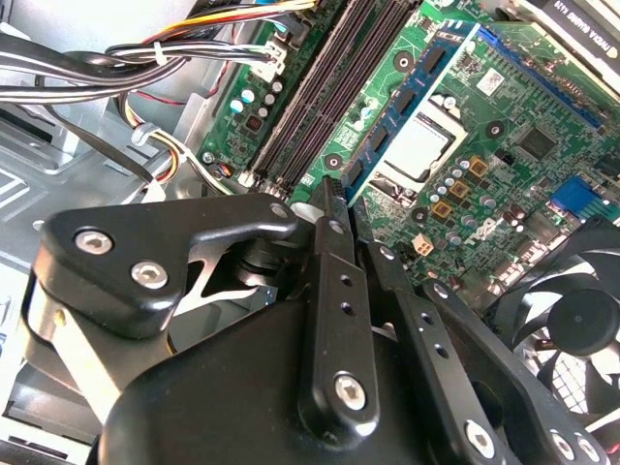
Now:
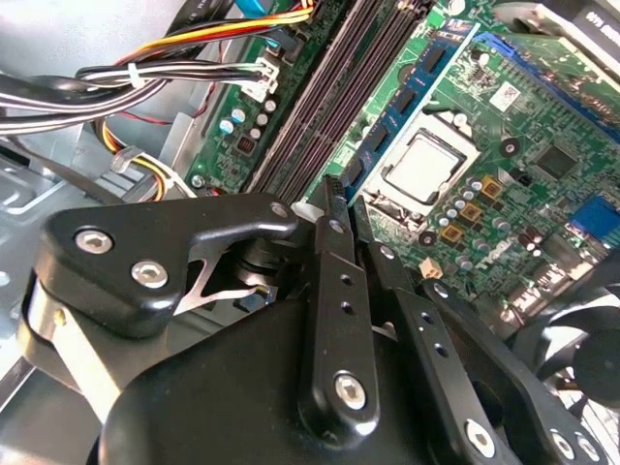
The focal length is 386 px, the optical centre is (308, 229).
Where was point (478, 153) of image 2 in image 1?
[466, 134]
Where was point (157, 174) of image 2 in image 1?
[172, 149]
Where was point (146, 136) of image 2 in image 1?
[163, 114]
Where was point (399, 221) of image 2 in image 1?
[394, 197]
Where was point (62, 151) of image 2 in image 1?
[89, 122]
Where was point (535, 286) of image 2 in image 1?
[519, 261]
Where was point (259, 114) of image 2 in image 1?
[266, 95]
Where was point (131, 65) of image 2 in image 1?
[156, 43]
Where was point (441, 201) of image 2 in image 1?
[432, 180]
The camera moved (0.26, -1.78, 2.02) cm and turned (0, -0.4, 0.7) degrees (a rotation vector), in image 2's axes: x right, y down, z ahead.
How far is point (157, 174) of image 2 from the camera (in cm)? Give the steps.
In image 1: (172, 149)
Lens distortion: small
Corrected for the turn = (172, 149) rotated by (0, 0.4, -0.7) degrees = (174, 151)
Shift in y = 151 - 174 = -23 px
Pixels from centre = 151 - 229 = -78 px
Depth = (focal length × move down - pixels from centre × move ahead) / shift = (386 × (-1.78) - (-78) × 2.02) / (-23) = (-687.08 - (-157.56)) / (-23) = -529.52 / (-23) = 23.0 cm
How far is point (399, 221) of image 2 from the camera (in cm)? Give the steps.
In image 1: (394, 197)
Lens distortion: small
Corrected for the turn = (394, 197) rotated by (0, 0.4, -0.7) degrees = (396, 196)
Shift in y = 196 - 221 = -25 px
Pixels from centre = 196 - 229 = -33 px
Depth = (focal length × move down - pixels from centre × move ahead) / shift = (386 × (-1.78) - (-33) × 2.02) / (-25) = (-687.08 - (-66.66)) / (-25) = -620.42 / (-25) = 24.8 cm
